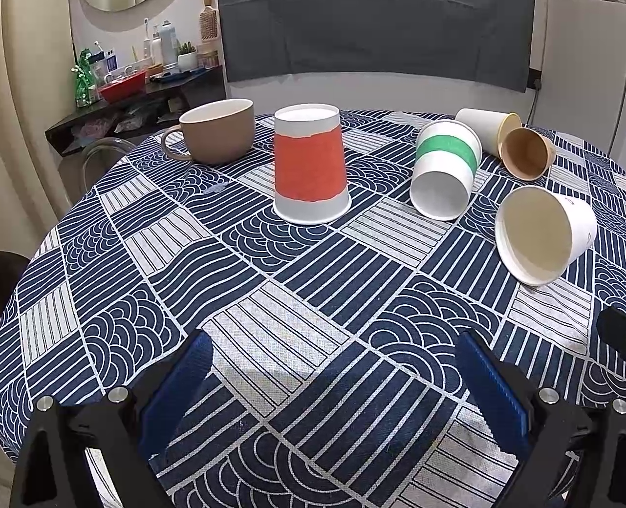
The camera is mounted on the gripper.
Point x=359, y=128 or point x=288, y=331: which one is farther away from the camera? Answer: Point x=359, y=128
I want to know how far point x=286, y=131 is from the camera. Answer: About 21.7 centimeters
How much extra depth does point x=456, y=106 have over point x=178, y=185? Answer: About 60.5 centimeters
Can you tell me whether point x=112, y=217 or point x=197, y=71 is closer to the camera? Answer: Point x=112, y=217
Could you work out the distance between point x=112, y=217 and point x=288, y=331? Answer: About 26.1 centimeters
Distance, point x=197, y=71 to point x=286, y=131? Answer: About 84.4 centimeters
